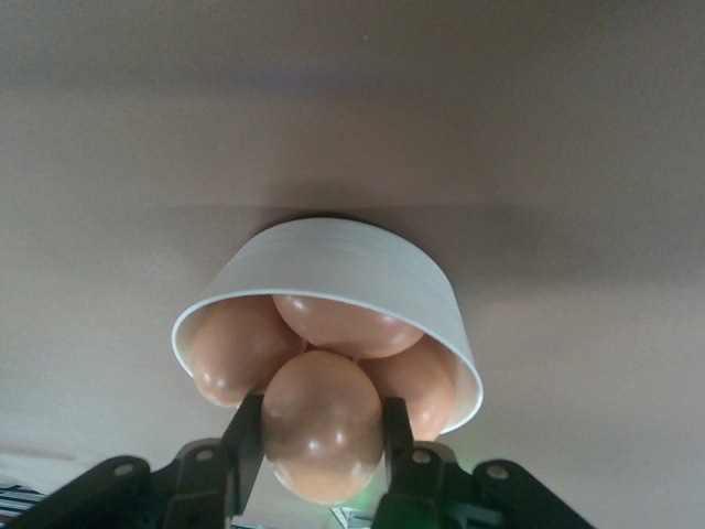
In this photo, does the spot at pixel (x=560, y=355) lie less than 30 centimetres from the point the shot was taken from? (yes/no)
Yes

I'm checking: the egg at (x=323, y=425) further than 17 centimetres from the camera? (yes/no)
No

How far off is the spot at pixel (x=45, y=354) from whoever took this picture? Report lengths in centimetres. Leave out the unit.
30.8

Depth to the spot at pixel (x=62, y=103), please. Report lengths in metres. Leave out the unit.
0.141

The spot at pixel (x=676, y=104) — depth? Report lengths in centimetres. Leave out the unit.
11.1

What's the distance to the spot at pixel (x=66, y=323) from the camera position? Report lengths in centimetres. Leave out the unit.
26.5

